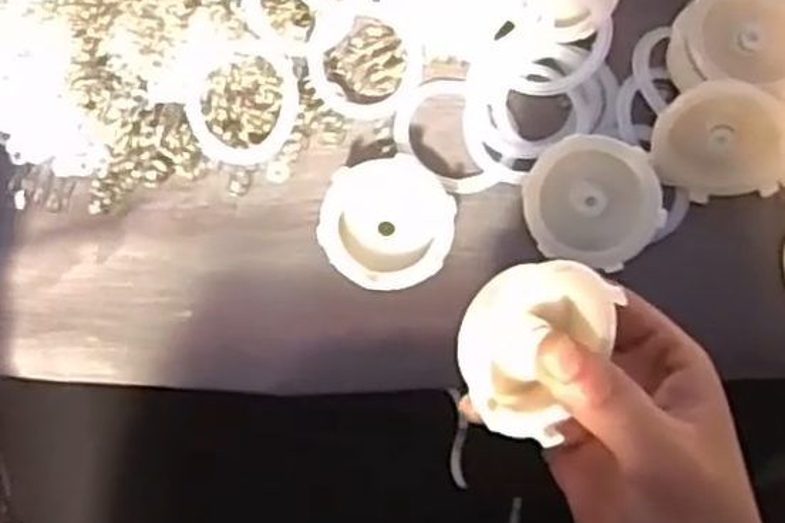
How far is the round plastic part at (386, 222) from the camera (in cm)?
38.0
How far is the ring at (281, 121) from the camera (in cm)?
40.7
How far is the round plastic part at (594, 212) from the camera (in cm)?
37.1
